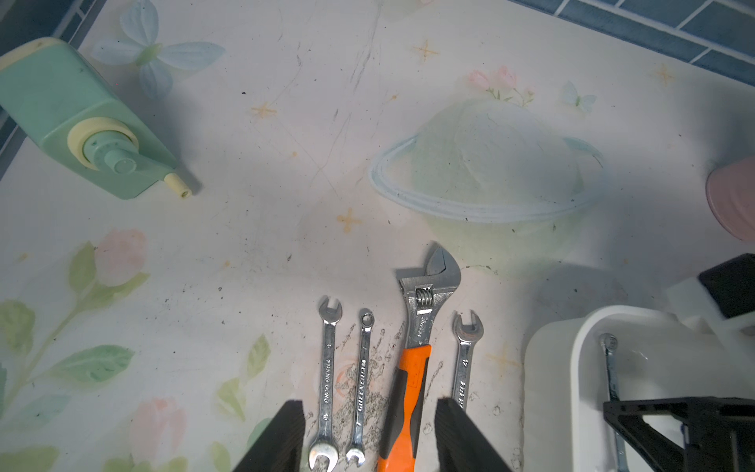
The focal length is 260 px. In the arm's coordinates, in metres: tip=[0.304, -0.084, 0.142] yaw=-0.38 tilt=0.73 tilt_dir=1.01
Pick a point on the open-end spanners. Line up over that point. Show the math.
Open-end spanners: at (329, 368)
Spot straight below the gripper: (344, 357)
Error right in the image ≈ -0.013 m
Error up in the image ≈ -0.008 m
Image right, in the arm's axes = (cos(yaw), sin(yaw)) = (cos(-0.38), sin(-0.38)) = (0.929, -0.371)
Image up, in the arm's axes = (-sin(yaw), cos(yaw)) = (0.371, 0.929)
Move = error right * image right + error up * image up = -0.013 * (0.929, -0.371) + (-0.008) * (0.371, 0.929) = (-0.015, -0.003) m
New position = tip + move = (0.304, -0.084) + (-0.015, -0.003) = (0.289, -0.087) m
Distance to move = sqrt((-0.015)^2 + (-0.003)^2) = 0.015 m
Lined up before moving (within 0.02 m)? 0.015 < 0.02, so yes
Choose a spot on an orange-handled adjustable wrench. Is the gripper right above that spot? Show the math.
Orange-handled adjustable wrench: at (408, 392)
Spot straight below the gripper: (344, 357)
Error right in the image ≈ 0.050 m
Error up in the image ≈ -0.024 m
Image right, in the arm's axes = (cos(yaw), sin(yaw)) = (cos(-0.38), sin(-0.38)) = (0.929, -0.371)
Image up, in the arm's axes = (-sin(yaw), cos(yaw)) = (0.371, 0.929)
Move = error right * image right + error up * image up = 0.050 * (0.929, -0.371) + (-0.024) * (0.371, 0.929) = (0.038, -0.041) m
New position = tip + move = (0.304, -0.084) + (0.038, -0.041) = (0.342, -0.125) m
Distance to move = sqrt(0.038^2 + (-0.041)^2) = 0.056 m
Lined up (within 0.02 m)? 0.056 >= 0.02, so no
